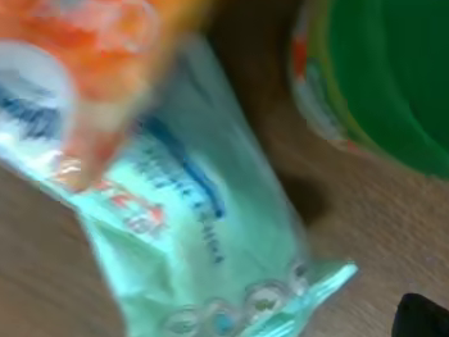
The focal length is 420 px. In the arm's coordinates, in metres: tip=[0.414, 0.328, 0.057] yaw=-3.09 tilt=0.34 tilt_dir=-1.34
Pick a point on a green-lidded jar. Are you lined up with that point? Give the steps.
Green-lidded jar: at (444, 45)
Going straight down, the gripper lands at: (185, 272)
Error right in the picture ≈ 0.043 m
Error up in the picture ≈ 0.057 m
Picture right, in the arm's axes = (cos(yaw), sin(yaw)) = (cos(-3.09), sin(-3.09)) = (-0.999, -0.052)
Picture up, in the arm's axes = (-sin(yaw), cos(yaw)) = (0.052, -0.999)
Move = error right · picture right + error up · picture up = 0.043 · (-0.999, -0.052) + 0.057 · (0.052, -0.999) = (-0.040, -0.059) m
Goal = tip + move = (0.414, 0.328) + (-0.040, -0.059) = (0.374, 0.269) m
Distance to move = √((-0.040)² + (-0.059)²) = 0.071 m
Lined up (within 0.02 m)? 0.071 ≥ 0.02, so no
